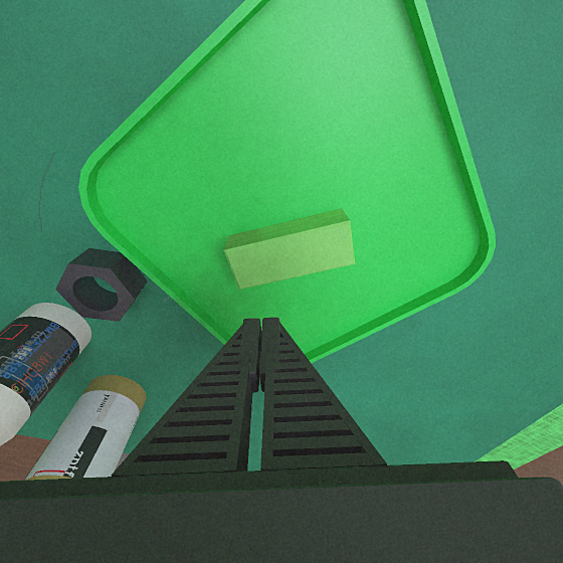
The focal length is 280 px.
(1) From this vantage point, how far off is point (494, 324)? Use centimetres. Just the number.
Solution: 21.1
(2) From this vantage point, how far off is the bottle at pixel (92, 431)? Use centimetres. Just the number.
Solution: 19.3
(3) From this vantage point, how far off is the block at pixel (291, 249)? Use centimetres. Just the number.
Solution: 14.6
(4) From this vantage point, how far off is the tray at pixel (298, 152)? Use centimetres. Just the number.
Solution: 14.2
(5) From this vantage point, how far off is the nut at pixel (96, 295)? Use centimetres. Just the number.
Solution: 17.9
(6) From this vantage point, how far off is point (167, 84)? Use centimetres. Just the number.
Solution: 11.9
